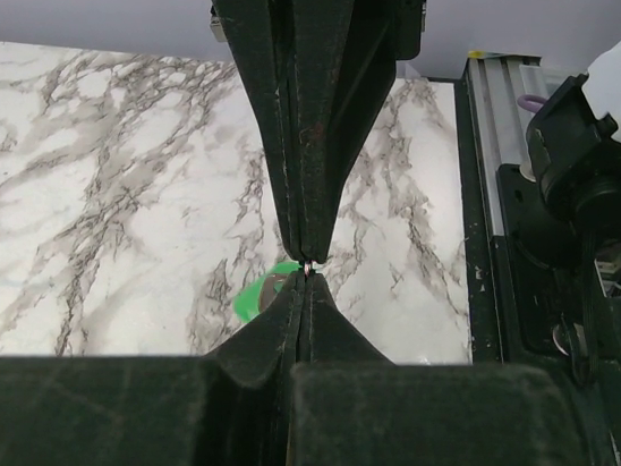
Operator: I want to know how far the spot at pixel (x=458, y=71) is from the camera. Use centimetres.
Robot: 58.8 cm.
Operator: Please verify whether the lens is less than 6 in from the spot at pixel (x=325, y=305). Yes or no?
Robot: Yes.
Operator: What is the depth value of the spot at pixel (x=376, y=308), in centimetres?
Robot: 35.6 cm.
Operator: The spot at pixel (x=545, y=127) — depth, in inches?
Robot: 12.1 in.
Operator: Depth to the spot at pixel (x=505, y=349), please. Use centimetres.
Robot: 33.6 cm.
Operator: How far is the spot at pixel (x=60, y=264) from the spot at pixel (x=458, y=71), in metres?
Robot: 0.522 m.
